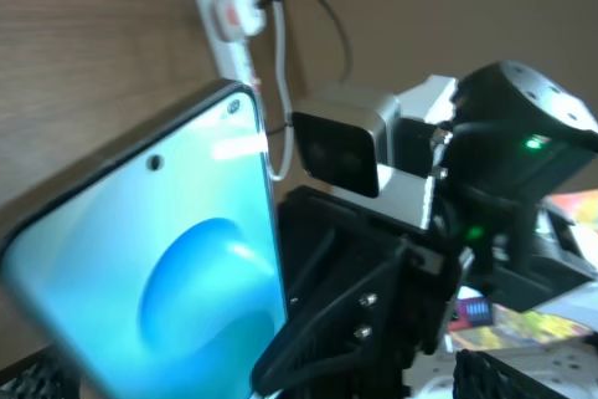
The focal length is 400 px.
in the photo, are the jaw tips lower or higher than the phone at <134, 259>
Lower.
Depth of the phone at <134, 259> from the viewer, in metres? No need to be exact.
Around 0.09 m.
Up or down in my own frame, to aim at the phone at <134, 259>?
Up.
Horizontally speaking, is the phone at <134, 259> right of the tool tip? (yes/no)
No.
